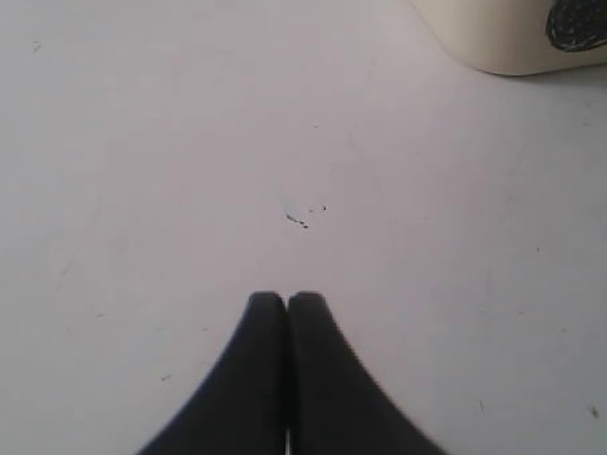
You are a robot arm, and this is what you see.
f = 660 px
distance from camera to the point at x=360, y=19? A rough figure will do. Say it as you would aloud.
four hundred eighty-four millimetres

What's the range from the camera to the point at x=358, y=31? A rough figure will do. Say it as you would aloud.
four hundred seventy millimetres

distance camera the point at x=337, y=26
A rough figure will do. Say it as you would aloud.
four hundred seventy-six millimetres

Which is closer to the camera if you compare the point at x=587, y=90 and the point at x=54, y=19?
the point at x=587, y=90

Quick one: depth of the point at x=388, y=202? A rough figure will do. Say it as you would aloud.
three hundred forty millimetres

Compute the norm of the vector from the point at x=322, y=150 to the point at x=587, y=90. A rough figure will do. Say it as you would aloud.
one hundred seventy-two millimetres

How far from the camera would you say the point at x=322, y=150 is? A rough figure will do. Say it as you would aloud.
three hundred seventy-one millimetres

